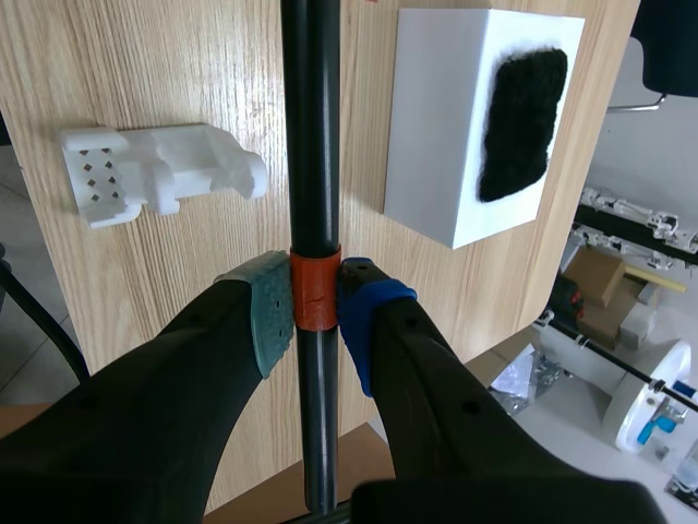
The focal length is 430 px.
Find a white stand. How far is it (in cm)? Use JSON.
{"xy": [159, 173], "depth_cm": 19.5}
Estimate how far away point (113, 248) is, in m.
0.246
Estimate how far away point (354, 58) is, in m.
0.288
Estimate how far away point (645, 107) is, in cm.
87.4
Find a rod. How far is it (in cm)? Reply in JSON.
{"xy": [310, 131], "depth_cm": 9.9}
